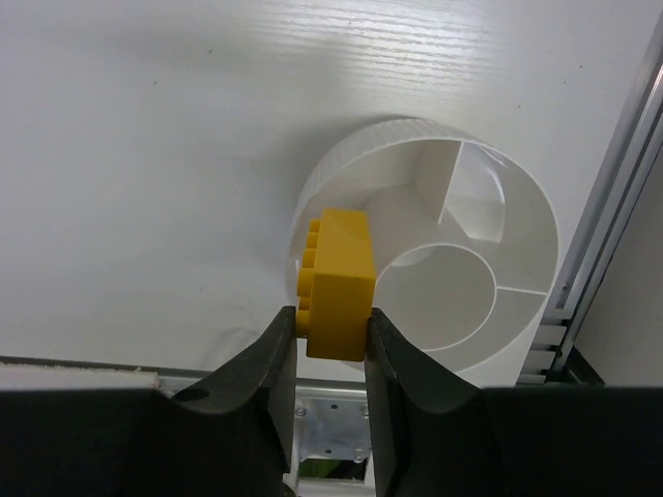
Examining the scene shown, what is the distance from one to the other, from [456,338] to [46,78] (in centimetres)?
29.6

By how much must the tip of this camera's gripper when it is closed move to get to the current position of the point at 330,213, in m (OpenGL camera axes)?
(-0.001, 0.039, -0.032)

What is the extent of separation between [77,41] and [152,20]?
0.05 m

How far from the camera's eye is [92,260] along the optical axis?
0.31m

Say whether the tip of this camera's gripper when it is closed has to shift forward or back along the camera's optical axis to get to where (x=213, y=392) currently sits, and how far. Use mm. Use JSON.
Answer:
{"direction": "back", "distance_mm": 77}

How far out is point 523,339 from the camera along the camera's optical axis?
0.36 meters

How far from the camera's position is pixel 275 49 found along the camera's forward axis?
254mm

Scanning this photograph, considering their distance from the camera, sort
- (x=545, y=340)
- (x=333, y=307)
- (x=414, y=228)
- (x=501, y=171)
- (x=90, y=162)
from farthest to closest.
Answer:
(x=545, y=340) → (x=90, y=162) → (x=501, y=171) → (x=414, y=228) → (x=333, y=307)

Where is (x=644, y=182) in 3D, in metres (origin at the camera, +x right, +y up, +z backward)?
(0.251, 0.058, -0.330)

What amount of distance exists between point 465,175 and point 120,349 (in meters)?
0.32

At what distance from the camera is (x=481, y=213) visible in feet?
0.92

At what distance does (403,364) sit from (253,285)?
25.3cm

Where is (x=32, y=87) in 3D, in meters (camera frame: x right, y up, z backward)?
(-0.197, 0.107, -0.259)

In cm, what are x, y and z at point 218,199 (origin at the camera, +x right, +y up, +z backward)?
(-8.8, 4.0, -29.5)

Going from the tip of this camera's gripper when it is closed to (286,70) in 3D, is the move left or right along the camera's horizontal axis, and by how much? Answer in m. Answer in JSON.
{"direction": "left", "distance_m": 0.031}

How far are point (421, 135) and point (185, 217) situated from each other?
19.0cm

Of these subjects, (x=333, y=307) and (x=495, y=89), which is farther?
(x=495, y=89)

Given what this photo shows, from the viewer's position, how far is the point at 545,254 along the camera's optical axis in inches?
8.99

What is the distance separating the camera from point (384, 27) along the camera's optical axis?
0.25 meters

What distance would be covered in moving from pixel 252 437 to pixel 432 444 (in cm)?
2.6

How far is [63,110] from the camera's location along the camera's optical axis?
0.27 m

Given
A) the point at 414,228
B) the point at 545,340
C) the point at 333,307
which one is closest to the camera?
the point at 333,307

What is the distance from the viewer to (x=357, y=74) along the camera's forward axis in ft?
0.86

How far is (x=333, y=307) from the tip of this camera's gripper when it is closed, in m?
0.02

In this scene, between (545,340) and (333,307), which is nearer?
(333,307)

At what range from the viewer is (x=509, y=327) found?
9.68 inches
